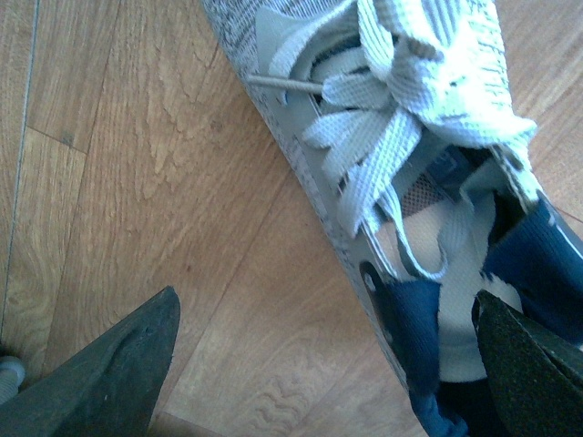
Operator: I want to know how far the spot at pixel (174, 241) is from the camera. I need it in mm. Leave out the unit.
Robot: 227
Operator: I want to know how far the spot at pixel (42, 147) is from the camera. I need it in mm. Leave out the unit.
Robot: 207
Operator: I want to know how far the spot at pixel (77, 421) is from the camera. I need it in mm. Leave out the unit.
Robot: 60
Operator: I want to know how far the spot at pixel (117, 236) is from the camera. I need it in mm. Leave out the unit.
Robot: 232
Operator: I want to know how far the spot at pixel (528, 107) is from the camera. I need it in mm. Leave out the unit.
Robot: 164
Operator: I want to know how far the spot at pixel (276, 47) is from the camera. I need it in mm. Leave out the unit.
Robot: 92
